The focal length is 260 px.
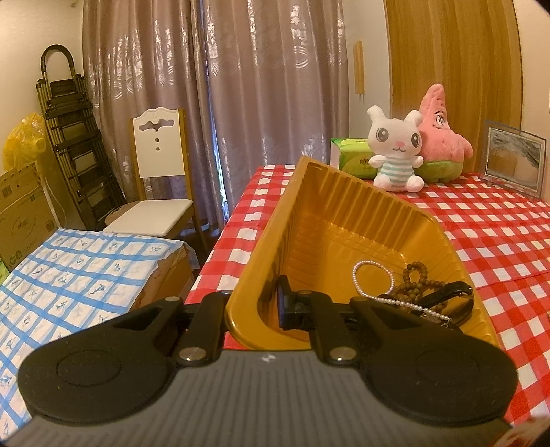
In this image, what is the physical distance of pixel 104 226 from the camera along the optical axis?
5.391 feet

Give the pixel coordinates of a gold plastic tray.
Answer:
(344,220)

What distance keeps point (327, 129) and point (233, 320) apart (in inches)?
59.06

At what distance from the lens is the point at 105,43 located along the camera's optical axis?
4.264 feet

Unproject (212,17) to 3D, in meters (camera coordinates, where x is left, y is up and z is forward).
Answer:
(0.338, 1.217, 1.182)

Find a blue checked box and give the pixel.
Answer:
(69, 268)

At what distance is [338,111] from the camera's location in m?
1.358

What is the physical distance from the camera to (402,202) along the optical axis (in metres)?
0.315

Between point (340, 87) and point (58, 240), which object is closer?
point (58, 240)

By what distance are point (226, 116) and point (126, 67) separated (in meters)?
0.871

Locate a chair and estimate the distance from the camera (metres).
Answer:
[158, 172], 1.421 metres

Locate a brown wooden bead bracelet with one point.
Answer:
(413, 275)

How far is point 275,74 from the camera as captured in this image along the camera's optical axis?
134.3cm

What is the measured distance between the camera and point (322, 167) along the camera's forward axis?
12.53 inches

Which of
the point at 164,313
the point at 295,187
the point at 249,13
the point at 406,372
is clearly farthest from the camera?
the point at 249,13

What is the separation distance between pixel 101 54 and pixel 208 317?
218.3cm

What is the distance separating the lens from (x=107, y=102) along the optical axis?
5.132 feet

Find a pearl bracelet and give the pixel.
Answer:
[371, 262]

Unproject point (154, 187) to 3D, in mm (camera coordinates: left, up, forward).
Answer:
(816, 217, 1718)

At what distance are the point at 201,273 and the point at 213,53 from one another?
1.460 m

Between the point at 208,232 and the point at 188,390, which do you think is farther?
the point at 208,232

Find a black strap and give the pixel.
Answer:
[450,292]

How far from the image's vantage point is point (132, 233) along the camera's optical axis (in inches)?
44.39
